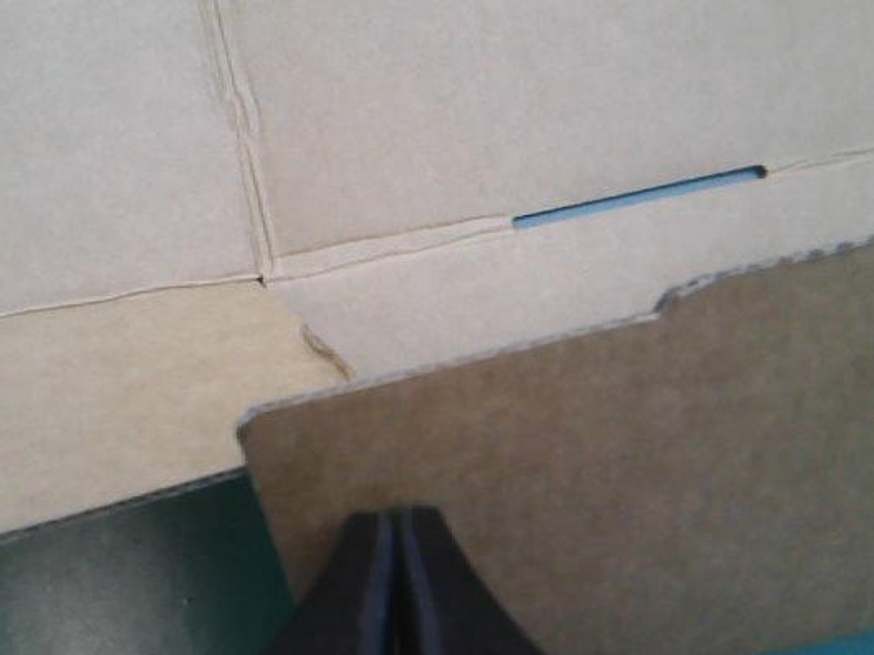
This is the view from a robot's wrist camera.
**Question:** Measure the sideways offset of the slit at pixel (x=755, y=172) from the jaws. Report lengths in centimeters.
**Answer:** right: 8.6 cm

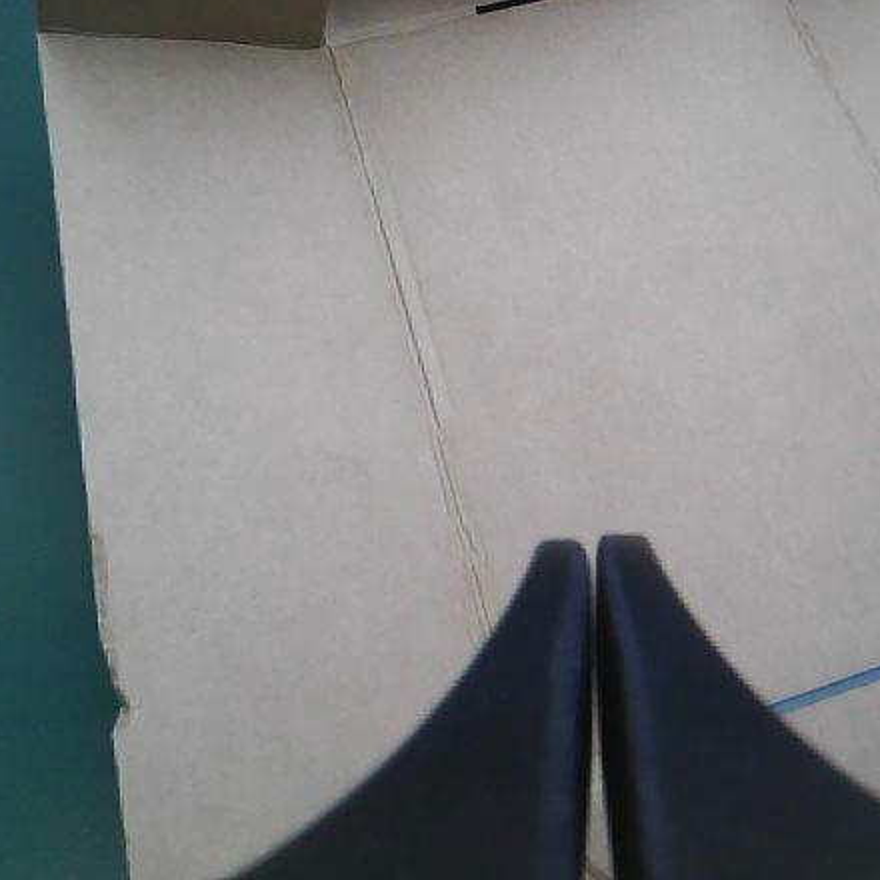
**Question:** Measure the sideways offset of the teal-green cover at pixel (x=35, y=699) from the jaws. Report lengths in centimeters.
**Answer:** left: 15.8 cm

